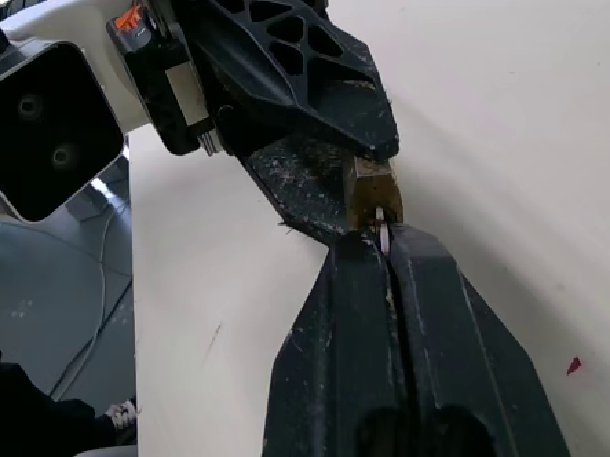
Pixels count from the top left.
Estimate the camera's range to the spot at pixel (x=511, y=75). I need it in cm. 26.4 cm
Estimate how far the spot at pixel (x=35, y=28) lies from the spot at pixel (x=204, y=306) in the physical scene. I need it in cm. 14.8 cm
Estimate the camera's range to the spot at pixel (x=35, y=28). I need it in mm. 143 mm
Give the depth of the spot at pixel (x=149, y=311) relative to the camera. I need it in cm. 27.4 cm
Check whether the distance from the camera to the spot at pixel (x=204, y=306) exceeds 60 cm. no
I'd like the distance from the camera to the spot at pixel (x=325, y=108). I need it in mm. 105 mm
